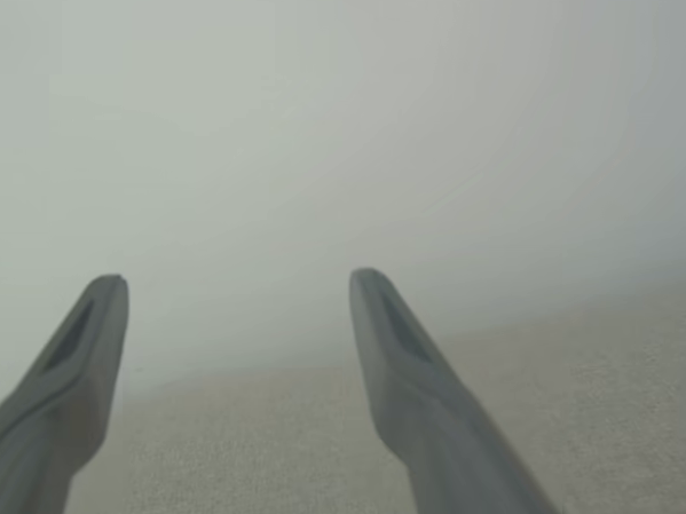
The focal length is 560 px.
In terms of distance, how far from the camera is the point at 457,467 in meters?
0.07

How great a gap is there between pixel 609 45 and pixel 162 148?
1.348ft

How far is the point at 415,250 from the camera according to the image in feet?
1.89

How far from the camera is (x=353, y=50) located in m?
0.50

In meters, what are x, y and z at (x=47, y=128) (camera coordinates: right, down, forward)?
(-0.280, -0.123, 0.501)

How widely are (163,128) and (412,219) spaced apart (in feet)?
0.84

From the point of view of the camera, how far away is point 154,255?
56.0cm

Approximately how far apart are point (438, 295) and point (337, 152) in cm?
18.4

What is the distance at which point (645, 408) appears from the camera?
0.34 metres

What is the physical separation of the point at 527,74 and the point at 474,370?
275mm

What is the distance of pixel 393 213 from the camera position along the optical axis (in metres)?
0.56

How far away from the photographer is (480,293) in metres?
0.60

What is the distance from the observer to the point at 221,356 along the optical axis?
24.07 inches

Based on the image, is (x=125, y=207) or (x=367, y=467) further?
(x=125, y=207)

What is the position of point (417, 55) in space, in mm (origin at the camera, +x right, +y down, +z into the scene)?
(65, -178, 504)

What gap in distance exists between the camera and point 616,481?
11.48 inches

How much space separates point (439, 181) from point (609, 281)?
20.7 centimetres

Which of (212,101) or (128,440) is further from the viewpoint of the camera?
(212,101)

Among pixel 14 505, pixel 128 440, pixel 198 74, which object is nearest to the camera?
pixel 14 505

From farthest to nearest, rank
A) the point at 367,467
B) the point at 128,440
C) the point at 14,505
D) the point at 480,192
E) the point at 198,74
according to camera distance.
the point at 480,192, the point at 198,74, the point at 128,440, the point at 367,467, the point at 14,505

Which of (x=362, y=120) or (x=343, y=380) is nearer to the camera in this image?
(x=343, y=380)

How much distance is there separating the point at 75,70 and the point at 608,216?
52.4cm

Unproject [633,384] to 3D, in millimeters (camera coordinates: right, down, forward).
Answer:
(172, 76, 355)
